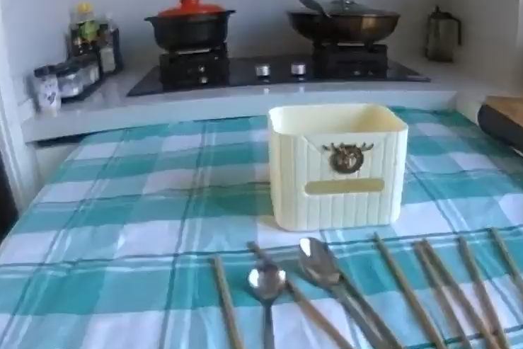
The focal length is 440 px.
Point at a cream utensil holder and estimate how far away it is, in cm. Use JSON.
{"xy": [335, 156], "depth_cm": 48.5}
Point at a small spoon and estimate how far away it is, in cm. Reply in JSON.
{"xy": [265, 281], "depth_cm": 43.3}
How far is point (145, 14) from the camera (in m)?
1.29
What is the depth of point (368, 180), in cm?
50.6
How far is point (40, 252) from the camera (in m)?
0.52
